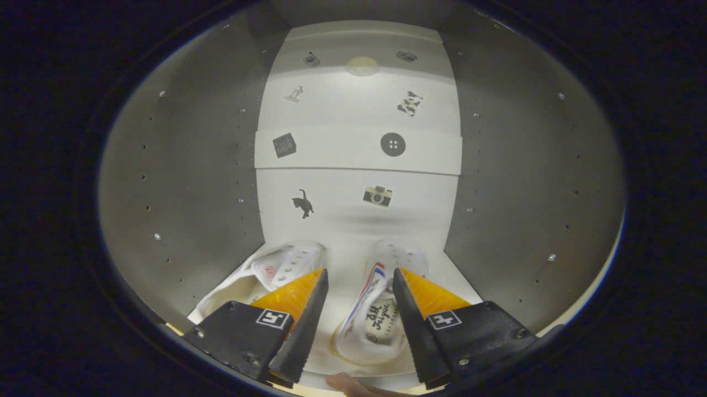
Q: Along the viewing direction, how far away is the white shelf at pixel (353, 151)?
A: approx. 0.26 m
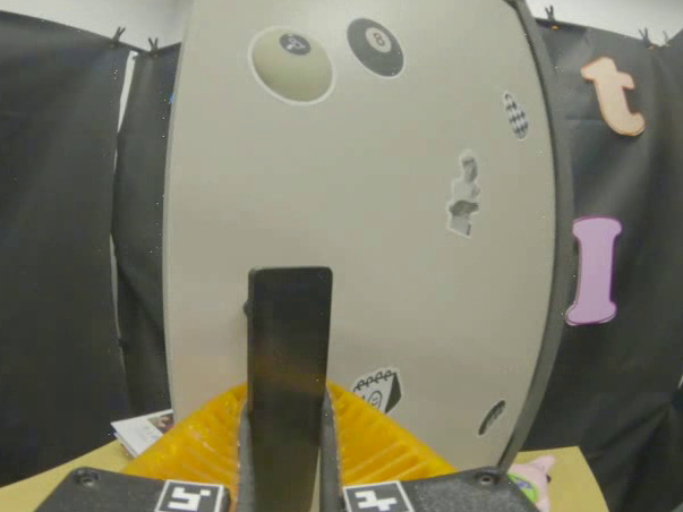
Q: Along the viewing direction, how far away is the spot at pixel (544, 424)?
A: approx. 0.88 m
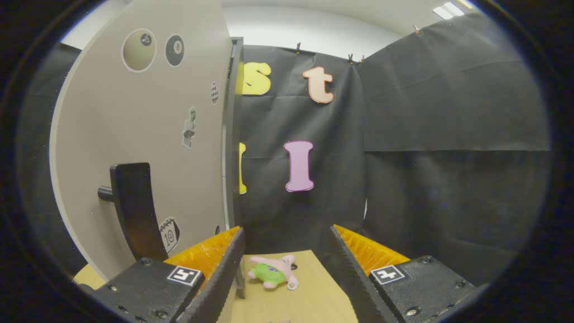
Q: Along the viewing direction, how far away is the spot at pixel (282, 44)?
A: approx. 1.06 m
